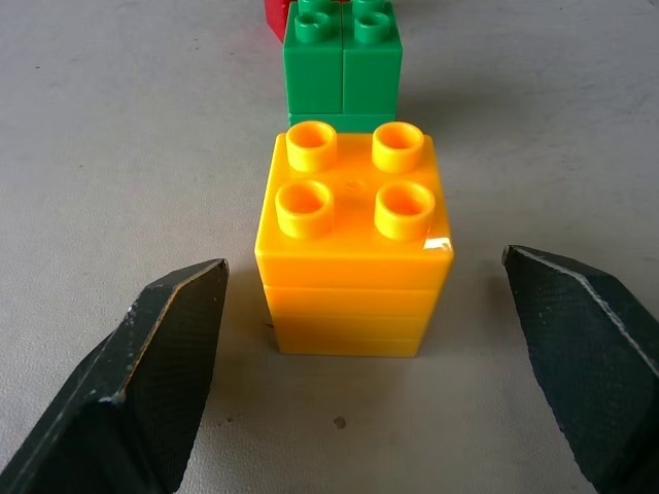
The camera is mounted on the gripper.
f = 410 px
<question>Measure how far the spot at pixel column 38, row 157 and the spot at pixel column 311, row 389 are from each other. Report lengths in centimetres. Roughly is fine.</question>
<answer>12 cm</answer>
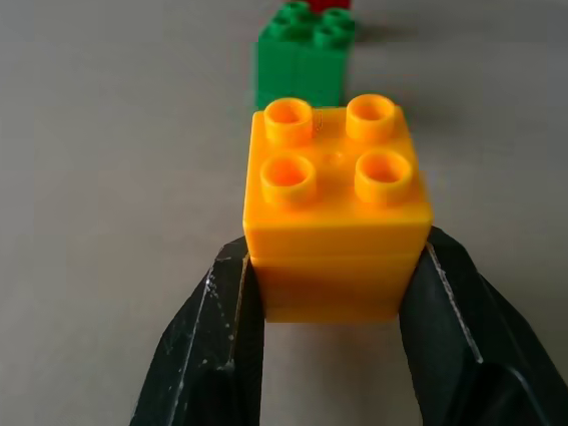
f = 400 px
<question>Measure how far the spot at pixel column 260, row 64 and the spot at pixel column 253, row 244 are from each other. Report lengths in centimetres. Roughly is fine.</question>
<answer>9 cm</answer>
